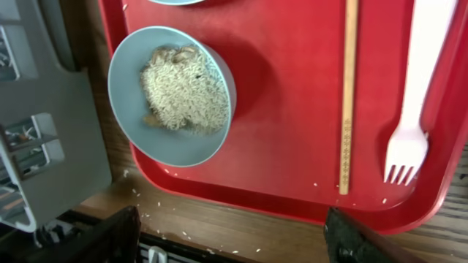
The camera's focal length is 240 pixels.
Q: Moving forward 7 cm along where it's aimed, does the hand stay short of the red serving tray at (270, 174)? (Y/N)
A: Y
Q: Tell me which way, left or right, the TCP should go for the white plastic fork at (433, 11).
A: Right
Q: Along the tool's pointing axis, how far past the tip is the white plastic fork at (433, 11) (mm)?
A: 96 mm
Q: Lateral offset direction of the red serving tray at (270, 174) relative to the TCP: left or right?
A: Right
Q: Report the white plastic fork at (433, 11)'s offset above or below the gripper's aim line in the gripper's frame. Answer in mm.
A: Up: 78 mm
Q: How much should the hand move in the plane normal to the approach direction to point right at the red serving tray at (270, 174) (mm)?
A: Right: 39 mm / down: 70 mm
